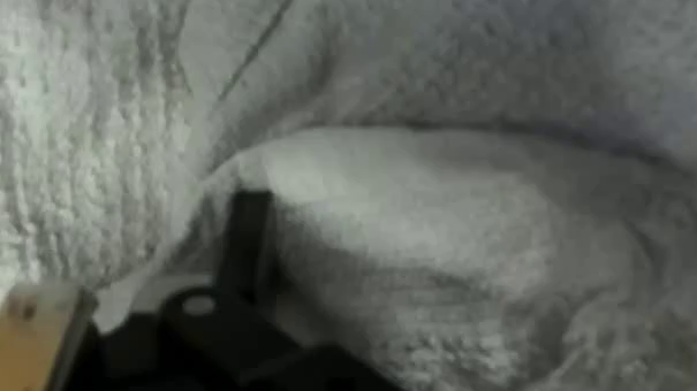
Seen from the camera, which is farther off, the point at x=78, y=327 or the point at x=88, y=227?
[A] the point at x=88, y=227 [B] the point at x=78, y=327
A
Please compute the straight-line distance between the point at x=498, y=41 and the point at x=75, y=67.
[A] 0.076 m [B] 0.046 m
A
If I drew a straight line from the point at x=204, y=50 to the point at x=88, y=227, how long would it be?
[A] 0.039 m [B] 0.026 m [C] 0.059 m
A
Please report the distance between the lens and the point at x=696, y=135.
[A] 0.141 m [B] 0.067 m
A
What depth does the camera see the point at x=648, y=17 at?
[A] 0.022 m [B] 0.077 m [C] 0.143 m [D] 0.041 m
C
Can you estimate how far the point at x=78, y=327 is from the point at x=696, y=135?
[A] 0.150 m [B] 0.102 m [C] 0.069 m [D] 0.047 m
B
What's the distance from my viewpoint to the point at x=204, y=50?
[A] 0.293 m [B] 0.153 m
B
